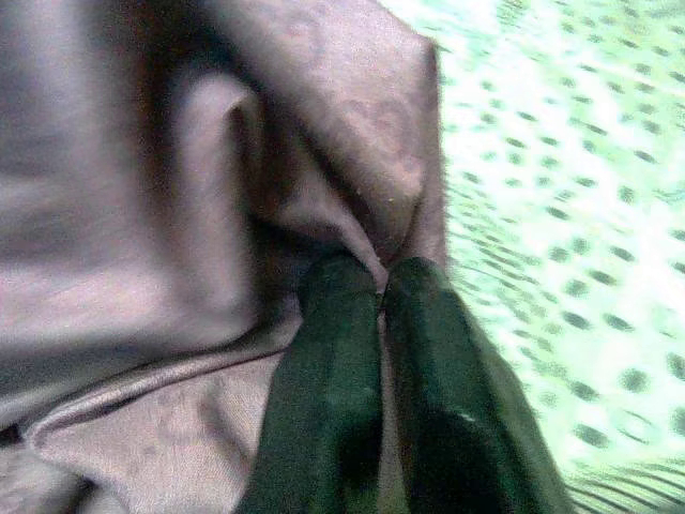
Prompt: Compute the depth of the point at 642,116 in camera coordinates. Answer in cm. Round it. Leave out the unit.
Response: 20

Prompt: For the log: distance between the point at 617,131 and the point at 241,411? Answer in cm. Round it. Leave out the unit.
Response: 19

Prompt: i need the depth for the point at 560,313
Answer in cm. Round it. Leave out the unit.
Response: 14

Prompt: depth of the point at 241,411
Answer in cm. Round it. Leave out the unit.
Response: 9

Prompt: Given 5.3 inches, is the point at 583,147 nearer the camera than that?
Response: No

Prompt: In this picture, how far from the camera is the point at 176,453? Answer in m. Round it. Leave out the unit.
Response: 0.08

